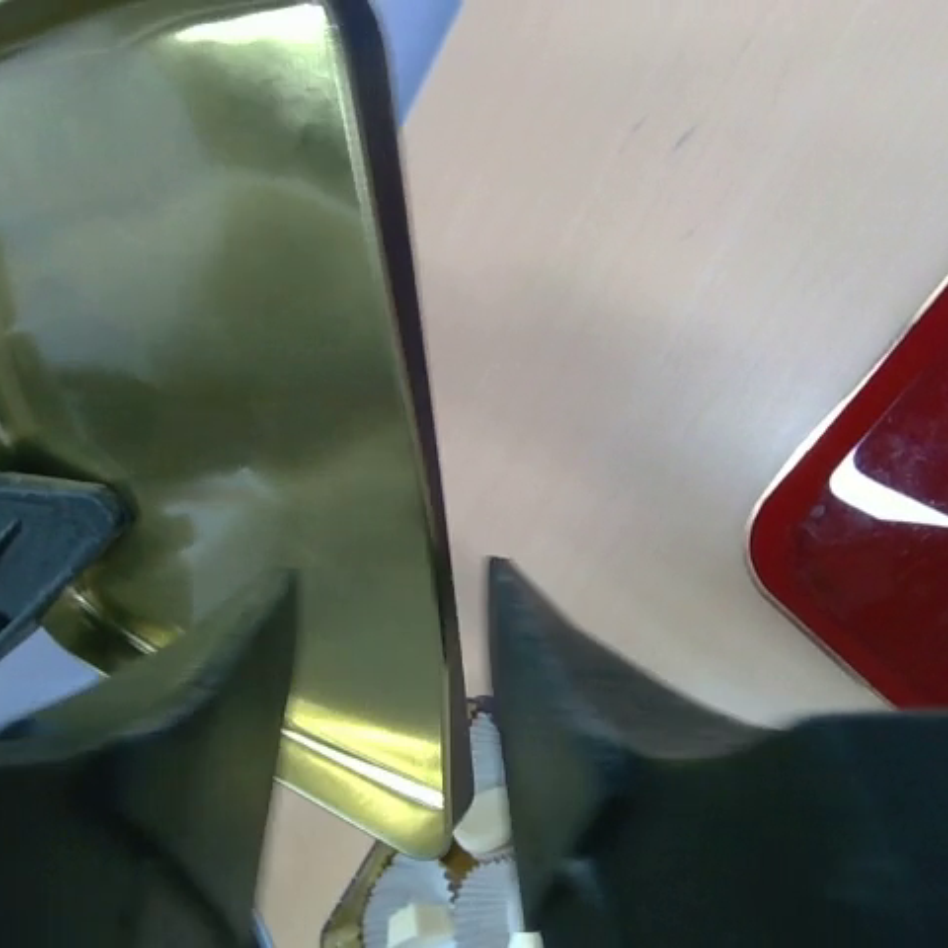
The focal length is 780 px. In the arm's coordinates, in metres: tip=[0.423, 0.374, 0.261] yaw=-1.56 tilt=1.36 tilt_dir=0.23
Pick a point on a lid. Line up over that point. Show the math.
Lid: pixel (131, 206)
Where the gripper would land: (828, 686)
Error right in the picture ≈ -0.031 m
Error up in the picture ≈ 0.081 m
Picture right, in the arm's axes = (cos(yaw), sin(yaw)) = (cos(-1.56), sin(-1.56)) = (0.011, -1.000)
Picture up, in the arm's axes = (-sin(yaw), cos(yaw)) = (1.000, 0.011)
Move = error right * picture right + error up * picture up = -0.031 * (0.011, -1.000) + 0.081 * (1.000, 0.011) = (0.081, 0.032) m
Goal = tip + move = (0.423, 0.374) + (0.081, 0.032) = (0.504, 0.406) m
Distance to move = sqrt(0.081^2 + 0.032^2) = 0.087 m
Lined up to begin with (within 0.02 m)? 0.087 >= 0.02, so no
